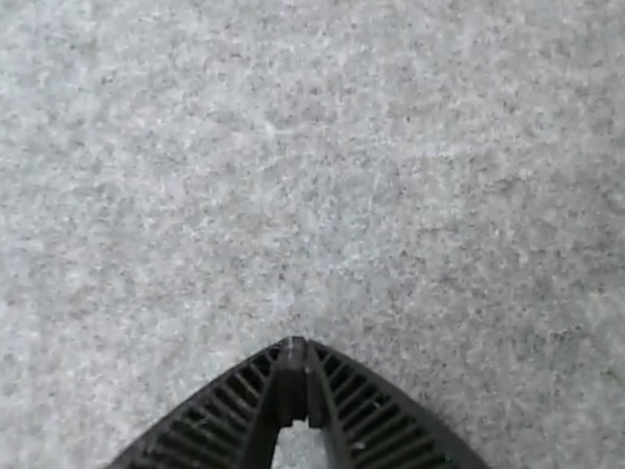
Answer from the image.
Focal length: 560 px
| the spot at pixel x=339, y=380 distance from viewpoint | 11.0 centimetres |
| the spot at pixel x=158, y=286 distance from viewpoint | 14.1 centimetres |
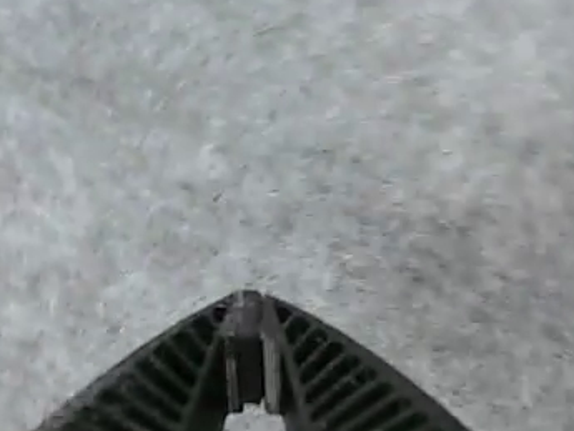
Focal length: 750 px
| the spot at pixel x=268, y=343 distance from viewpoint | 11.4 centimetres |
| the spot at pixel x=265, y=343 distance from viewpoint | 11.5 centimetres |
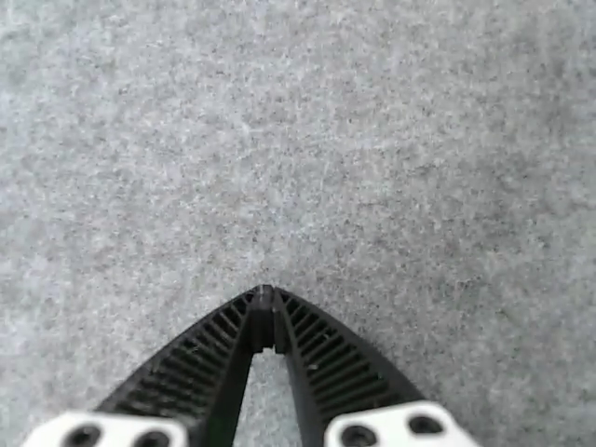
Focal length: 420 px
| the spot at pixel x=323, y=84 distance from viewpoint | 14.1 centimetres |
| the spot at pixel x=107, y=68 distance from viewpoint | 14.9 centimetres |
